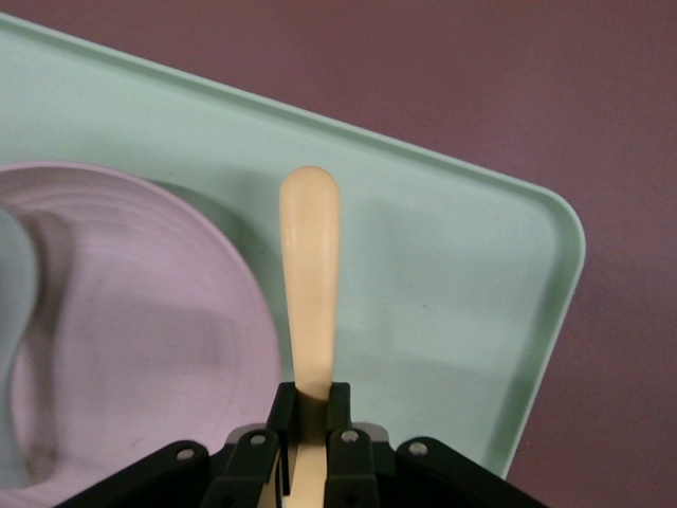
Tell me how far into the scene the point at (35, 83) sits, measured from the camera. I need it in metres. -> I'd estimate 0.200 metres.
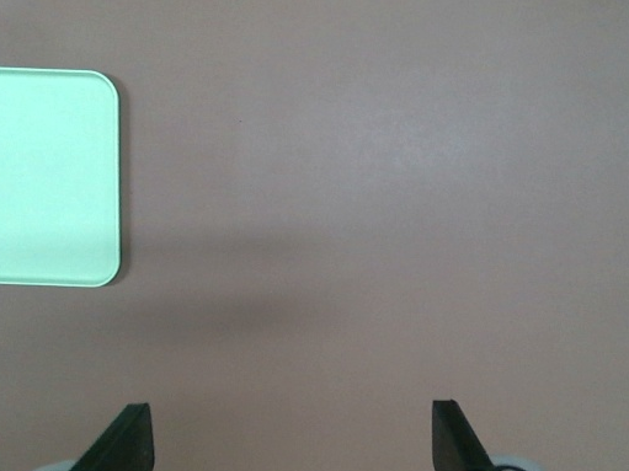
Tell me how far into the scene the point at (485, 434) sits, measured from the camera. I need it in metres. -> I'd estimate 0.623 metres.
